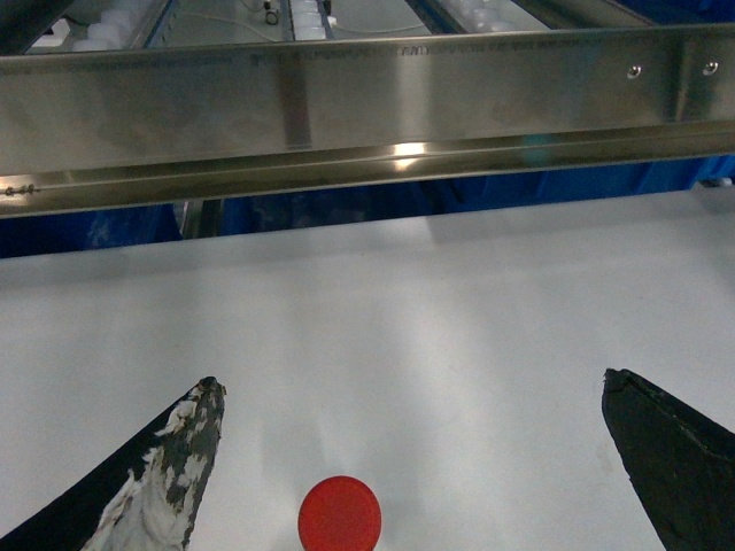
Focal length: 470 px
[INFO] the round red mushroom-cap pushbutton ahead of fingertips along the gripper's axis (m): 0.053
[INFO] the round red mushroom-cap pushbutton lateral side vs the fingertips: left
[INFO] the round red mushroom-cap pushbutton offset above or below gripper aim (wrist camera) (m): down by 0.122
